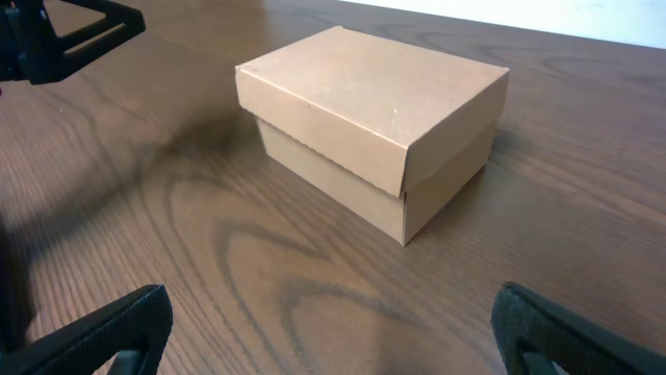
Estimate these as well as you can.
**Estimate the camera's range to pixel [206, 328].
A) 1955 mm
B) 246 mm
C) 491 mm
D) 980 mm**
B)

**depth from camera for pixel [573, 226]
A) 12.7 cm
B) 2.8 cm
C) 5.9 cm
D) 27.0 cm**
D)

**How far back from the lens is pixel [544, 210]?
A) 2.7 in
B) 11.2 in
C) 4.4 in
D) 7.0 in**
B)

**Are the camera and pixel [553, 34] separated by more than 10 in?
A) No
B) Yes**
B)

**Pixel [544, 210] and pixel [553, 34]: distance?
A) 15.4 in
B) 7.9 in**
A)

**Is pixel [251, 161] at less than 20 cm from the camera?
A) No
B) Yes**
A)

